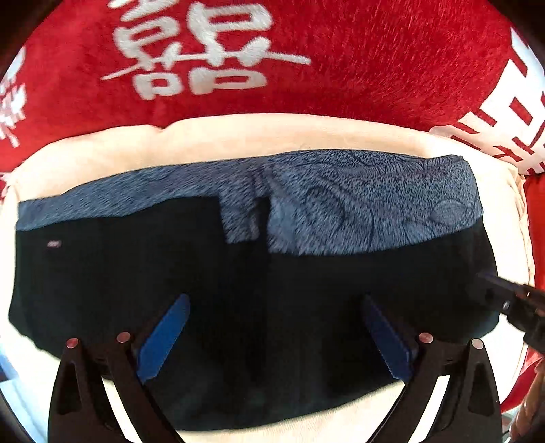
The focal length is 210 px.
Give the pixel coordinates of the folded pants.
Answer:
[259, 307]

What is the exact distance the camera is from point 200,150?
0.623 ft

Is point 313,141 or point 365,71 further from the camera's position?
point 313,141

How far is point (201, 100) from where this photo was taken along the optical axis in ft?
0.551

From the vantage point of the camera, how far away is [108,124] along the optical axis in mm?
176

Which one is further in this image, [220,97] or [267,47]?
[220,97]

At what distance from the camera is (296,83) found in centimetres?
15.3

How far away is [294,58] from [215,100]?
0.278ft

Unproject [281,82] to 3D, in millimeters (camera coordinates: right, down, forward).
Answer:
(6, -129, 152)

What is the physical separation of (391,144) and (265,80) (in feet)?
0.468

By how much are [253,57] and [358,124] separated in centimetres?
12.6

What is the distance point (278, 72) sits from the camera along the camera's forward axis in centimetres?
14.1

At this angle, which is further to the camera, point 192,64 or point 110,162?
point 110,162

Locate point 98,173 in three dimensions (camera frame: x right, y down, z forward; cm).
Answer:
(-22.2, -7.3, 19.3)

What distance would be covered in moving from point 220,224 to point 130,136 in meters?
0.181

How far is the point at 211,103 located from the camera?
0.566 ft

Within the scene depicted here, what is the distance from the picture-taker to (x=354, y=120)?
7.49 inches

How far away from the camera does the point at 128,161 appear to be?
0.632 ft
